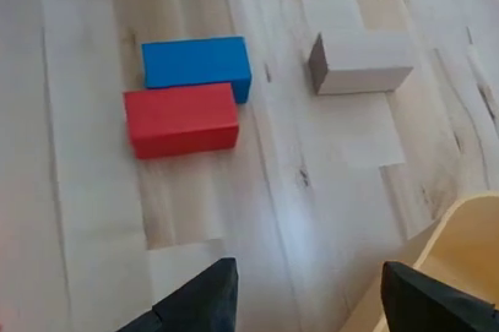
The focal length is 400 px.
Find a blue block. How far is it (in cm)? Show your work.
Pixel: (209, 60)
Edge pixels: (145, 70), (250, 70)
Size in the image = 250 - 145 = 105 px
True size ≈ 6.0 cm
Depth = focal length * true size / size in the image = 400 * 6.0 / 105 = 22.9 cm
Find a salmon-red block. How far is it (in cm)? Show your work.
Pixel: (184, 115)
Edge pixels: (127, 126), (237, 113)
Size in the image = sqrt((237 - 127)^2 + (126 - 113)^2) = 111 px
True size ≈ 6.0 cm
Depth = focal length * true size / size in the image = 400 * 6.0 / 111 = 21.6 cm
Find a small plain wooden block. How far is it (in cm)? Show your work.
Pixel: (361, 63)
Edge pixels: (309, 61), (412, 61)
Size in the image = 412 - 309 = 103 px
True size ≈ 6.7 cm
Depth = focal length * true size / size in the image = 400 * 6.7 / 103 = 26.0 cm
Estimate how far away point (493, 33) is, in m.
0.313
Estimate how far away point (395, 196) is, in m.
0.261
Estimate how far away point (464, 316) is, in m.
0.071
